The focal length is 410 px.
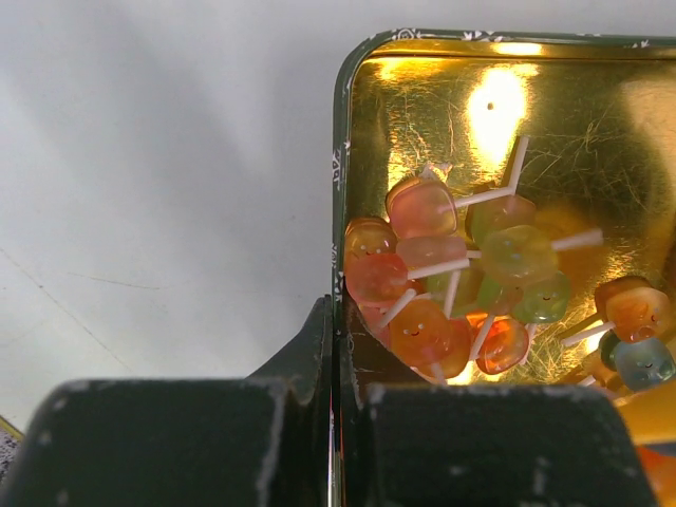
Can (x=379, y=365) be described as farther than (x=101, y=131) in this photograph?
No

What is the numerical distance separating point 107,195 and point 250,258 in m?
0.06

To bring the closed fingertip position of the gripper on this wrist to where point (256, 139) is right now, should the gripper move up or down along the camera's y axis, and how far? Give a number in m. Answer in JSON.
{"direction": "up", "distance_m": 0.056}

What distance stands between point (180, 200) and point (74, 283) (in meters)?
0.06

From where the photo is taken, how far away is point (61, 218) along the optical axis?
0.490ft

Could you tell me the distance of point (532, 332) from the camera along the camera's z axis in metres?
0.15

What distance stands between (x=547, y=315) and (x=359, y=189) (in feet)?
0.27

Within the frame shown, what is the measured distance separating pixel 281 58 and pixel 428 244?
3.02 inches

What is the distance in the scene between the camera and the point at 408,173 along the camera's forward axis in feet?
0.46

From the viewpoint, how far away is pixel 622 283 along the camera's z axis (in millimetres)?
155

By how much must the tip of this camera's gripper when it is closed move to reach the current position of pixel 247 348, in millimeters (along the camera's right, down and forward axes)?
(-36, 21, 19)

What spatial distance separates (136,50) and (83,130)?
0.03 m

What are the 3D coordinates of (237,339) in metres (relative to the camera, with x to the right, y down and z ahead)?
(-0.042, 0.035, 0.167)

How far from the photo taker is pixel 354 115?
0.14m

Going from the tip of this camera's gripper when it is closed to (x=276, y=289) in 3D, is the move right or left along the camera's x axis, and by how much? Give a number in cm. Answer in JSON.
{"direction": "left", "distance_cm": 2.3}

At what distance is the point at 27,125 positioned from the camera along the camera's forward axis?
138mm

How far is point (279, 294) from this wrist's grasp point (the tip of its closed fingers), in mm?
24

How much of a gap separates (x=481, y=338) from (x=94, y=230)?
14.7 centimetres

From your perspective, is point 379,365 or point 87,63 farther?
point 87,63

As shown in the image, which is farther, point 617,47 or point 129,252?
point 129,252

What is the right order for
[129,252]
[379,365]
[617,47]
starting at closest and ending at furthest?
[379,365]
[617,47]
[129,252]

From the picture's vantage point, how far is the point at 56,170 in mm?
143

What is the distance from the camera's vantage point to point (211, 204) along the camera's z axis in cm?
14.8

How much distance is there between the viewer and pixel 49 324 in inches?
6.48

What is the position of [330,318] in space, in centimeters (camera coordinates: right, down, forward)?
(-0.3, 1.9, 11.9)

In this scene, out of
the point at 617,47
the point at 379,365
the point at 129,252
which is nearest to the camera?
the point at 379,365

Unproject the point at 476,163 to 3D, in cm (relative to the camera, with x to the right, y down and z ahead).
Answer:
(4.7, -3.1, 14.1)
